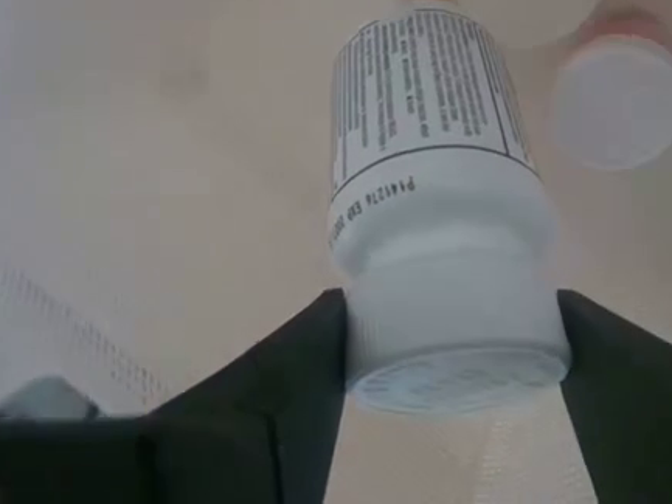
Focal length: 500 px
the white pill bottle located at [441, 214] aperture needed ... 42 mm
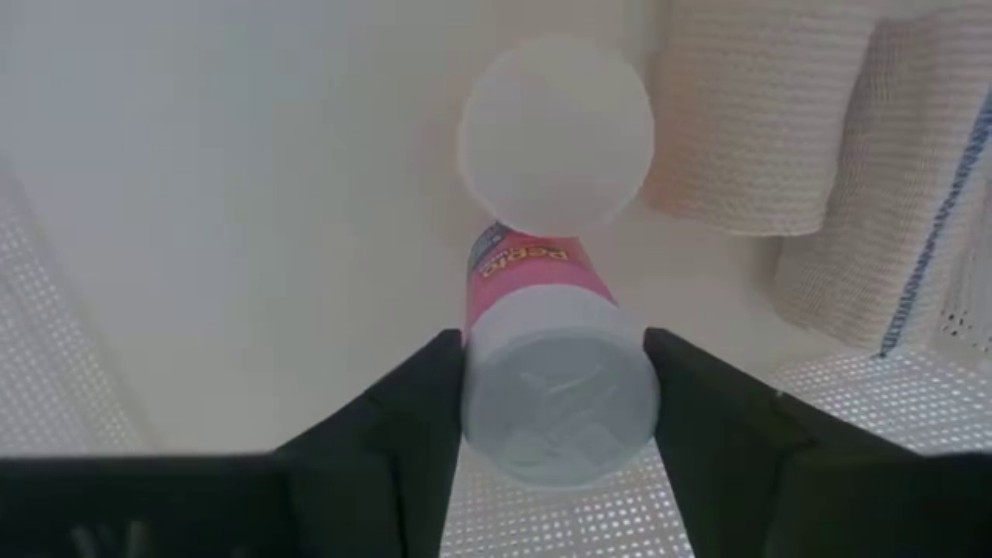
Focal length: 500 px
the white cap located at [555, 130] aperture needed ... 40 mm
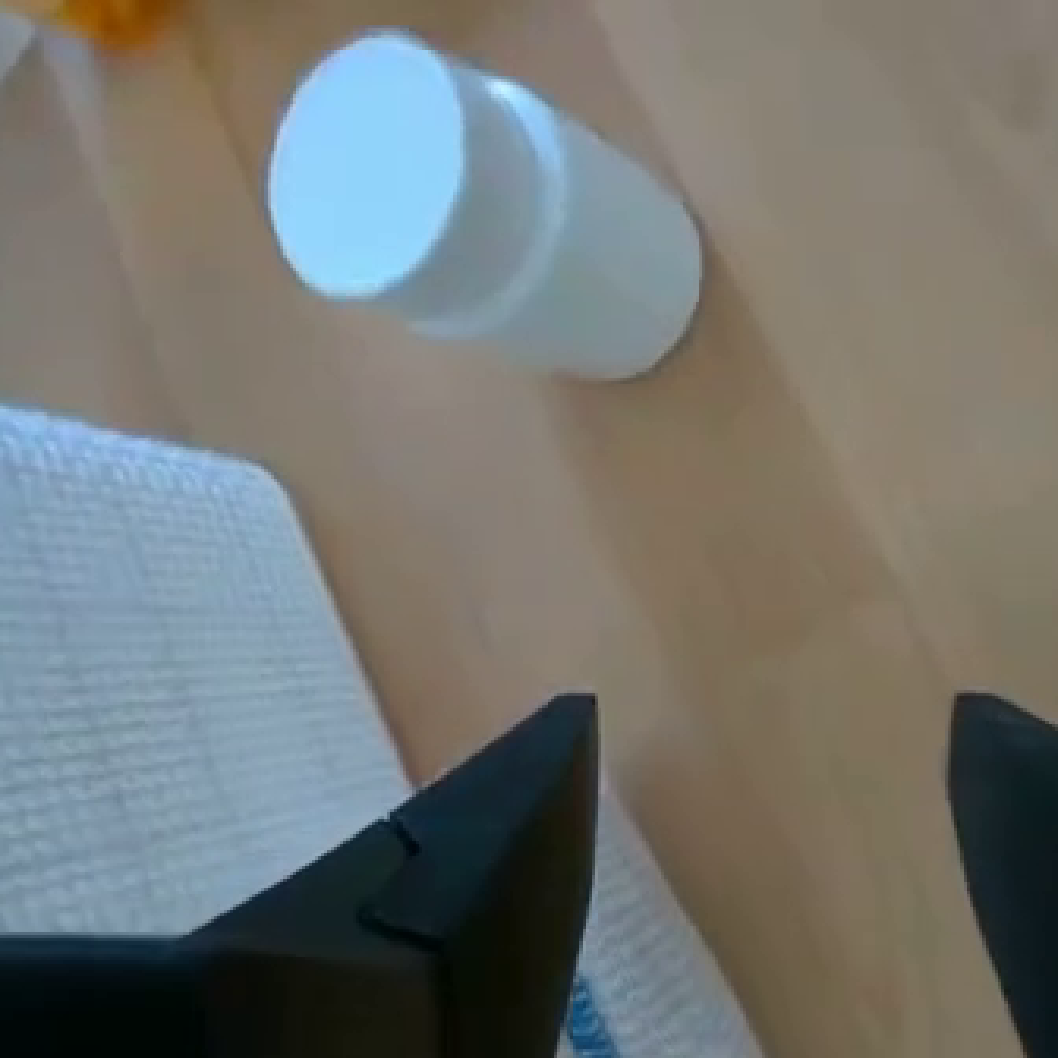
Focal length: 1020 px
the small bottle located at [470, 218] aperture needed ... 38 mm
